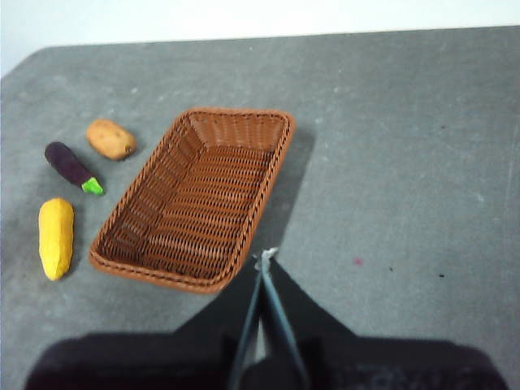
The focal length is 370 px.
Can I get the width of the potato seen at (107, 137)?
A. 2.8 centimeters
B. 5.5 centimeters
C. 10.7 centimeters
B
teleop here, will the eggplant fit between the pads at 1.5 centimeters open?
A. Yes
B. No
B
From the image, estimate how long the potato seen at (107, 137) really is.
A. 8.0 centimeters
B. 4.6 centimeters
A
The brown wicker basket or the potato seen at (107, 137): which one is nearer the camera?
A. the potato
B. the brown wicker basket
B
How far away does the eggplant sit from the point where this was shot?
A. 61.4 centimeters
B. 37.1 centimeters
A
